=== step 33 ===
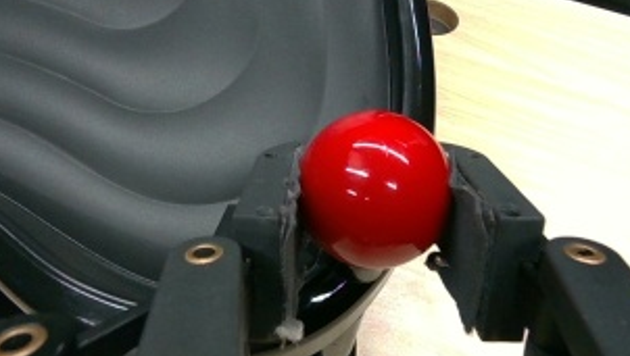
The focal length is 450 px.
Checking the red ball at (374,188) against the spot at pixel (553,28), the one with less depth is the red ball at (374,188).
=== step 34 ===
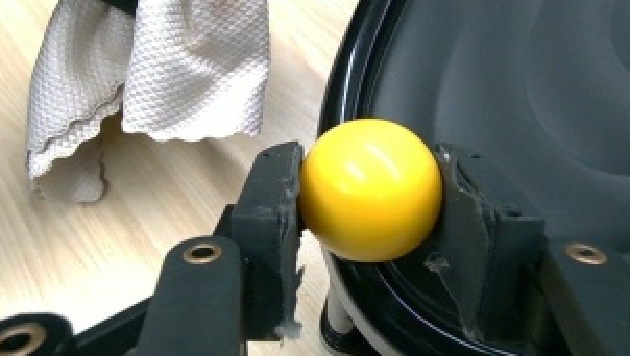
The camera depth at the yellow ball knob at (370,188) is 96 mm.
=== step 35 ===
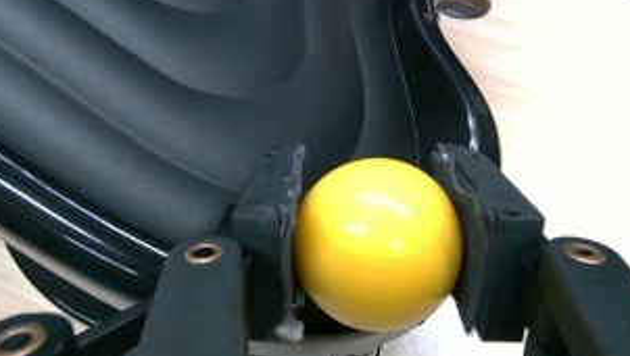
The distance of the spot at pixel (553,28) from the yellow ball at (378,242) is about 329 mm.
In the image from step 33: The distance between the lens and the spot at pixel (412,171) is 89 mm.
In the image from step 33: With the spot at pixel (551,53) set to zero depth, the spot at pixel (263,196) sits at -253 mm.
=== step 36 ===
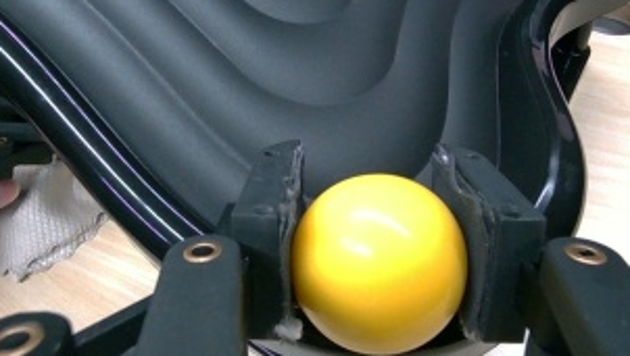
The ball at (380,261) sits 80 mm from the camera.
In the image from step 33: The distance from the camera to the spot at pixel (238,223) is 76 mm.
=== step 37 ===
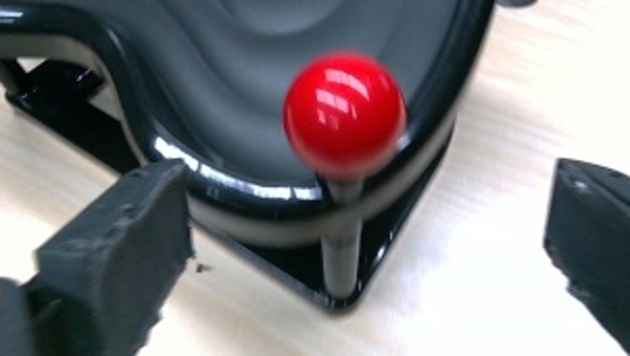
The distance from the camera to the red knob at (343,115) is 108 mm.
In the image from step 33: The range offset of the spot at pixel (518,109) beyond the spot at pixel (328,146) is 208 mm.
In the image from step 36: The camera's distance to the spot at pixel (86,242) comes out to 265 mm.
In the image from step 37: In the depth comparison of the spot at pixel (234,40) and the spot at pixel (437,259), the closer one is the spot at pixel (234,40).
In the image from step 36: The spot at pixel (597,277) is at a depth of 64 mm.
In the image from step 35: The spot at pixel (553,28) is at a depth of 332 mm.
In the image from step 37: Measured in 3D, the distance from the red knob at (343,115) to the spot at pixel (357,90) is 7 mm.
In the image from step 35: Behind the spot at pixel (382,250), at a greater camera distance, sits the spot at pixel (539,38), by 245 mm.
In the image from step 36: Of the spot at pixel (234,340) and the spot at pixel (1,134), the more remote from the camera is the spot at pixel (1,134).
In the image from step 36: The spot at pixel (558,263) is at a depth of 68 mm.
